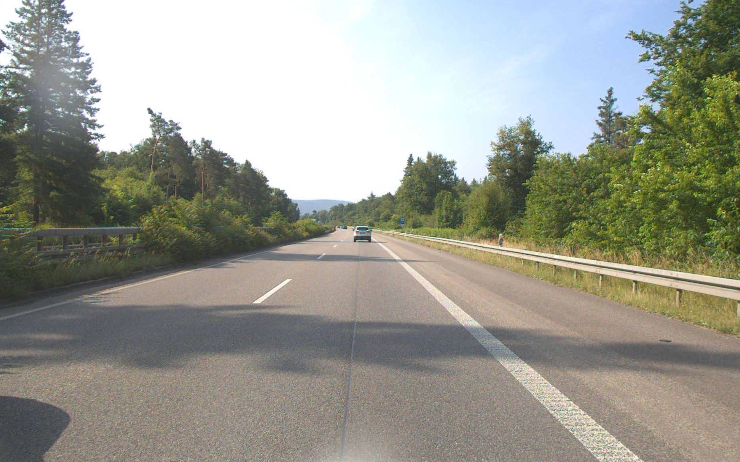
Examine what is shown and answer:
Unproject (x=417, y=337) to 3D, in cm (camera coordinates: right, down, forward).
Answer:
(64, 139, 879)

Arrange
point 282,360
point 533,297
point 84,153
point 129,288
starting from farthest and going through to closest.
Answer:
point 84,153, point 129,288, point 533,297, point 282,360

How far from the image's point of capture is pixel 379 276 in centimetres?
1962

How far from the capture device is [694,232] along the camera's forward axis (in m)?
16.8

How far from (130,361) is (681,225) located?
15427mm

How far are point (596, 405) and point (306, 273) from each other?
15479 mm

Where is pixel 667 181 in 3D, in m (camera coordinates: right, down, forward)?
(7.78, -1.25, 16.71)

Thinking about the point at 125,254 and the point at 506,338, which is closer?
the point at 506,338

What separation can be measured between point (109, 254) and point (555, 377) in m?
15.3

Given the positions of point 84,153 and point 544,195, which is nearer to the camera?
point 544,195

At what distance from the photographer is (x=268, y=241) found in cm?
4553

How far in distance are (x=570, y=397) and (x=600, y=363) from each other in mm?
1706

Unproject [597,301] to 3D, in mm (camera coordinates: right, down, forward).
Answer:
(4837, 1416, 13590)

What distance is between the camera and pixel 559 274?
61.5 ft

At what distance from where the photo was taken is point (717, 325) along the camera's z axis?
33.0ft

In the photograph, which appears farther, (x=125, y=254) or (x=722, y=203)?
(x=125, y=254)

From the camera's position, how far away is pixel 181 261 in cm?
2393

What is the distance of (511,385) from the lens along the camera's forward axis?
6.29 metres

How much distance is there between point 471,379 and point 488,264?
2028 cm

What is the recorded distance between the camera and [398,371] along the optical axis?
6.70 meters

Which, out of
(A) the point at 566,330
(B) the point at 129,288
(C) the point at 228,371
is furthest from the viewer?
(B) the point at 129,288

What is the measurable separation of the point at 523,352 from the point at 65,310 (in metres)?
8.00

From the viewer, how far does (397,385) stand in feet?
20.3
